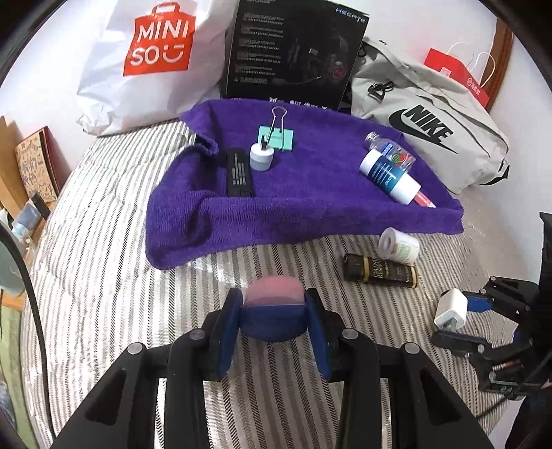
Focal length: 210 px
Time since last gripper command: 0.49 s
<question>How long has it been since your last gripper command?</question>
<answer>0.49 s</answer>
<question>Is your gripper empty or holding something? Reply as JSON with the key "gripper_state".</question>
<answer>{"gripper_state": "holding something"}</answer>
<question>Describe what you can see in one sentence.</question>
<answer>A purple cloth lies on a striped surface with a teal binder clip and other small items on it, with bags and a black box-like object behind it, while a dark gripper holds a round pinkish object in front and another robot hand holds something white at the right.</answer>
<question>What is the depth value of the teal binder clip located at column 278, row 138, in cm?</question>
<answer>About 23.1 cm.</answer>
